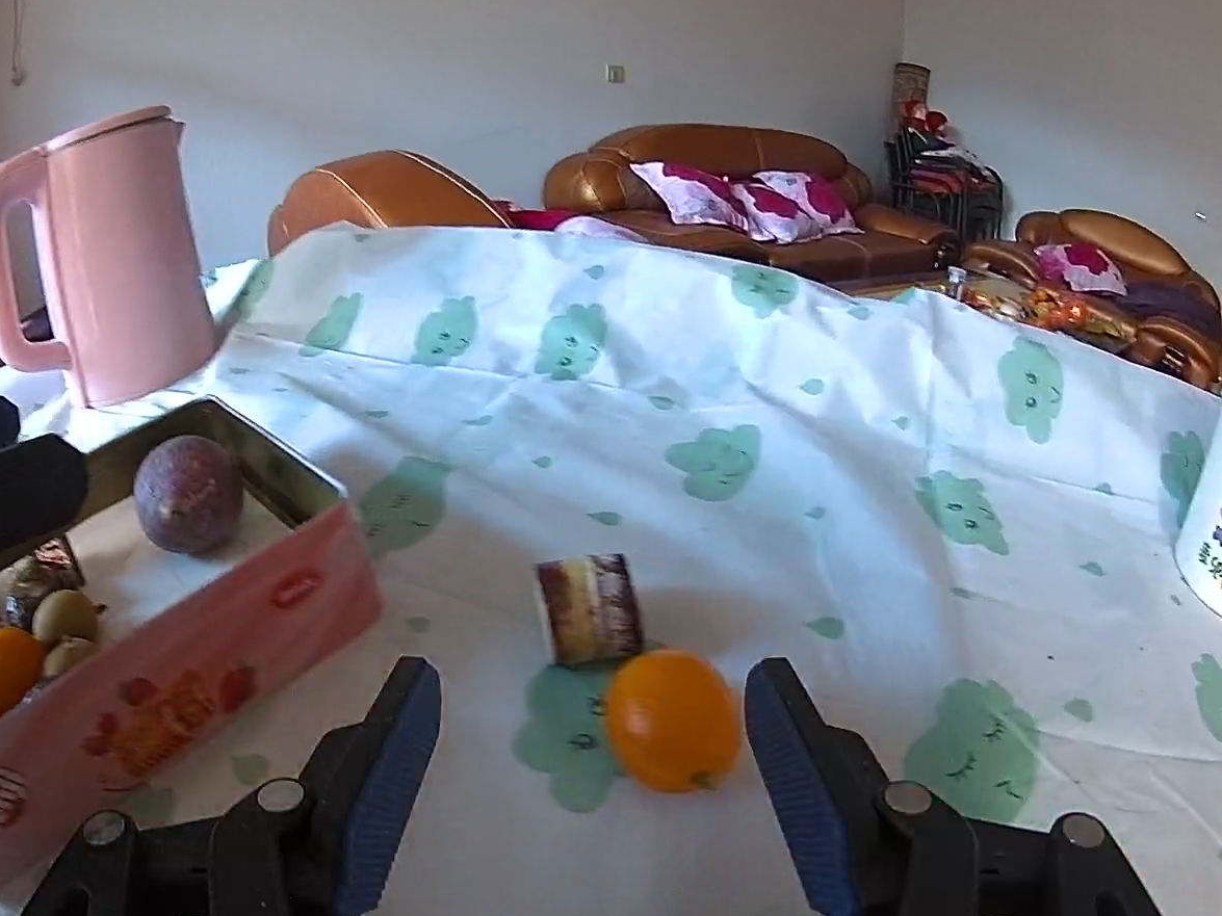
width of the small cut roll located at (589, 606) (m)? Just the number. 0.027
I'm trying to figure out if the small cut roll located at (589, 606) or the bench located at (841, 455) is closer to the camera. Which? small cut roll
So how far is the bench located at (841, 455) from the loose orange located at (672, 734) (m)? Just the number. 0.188
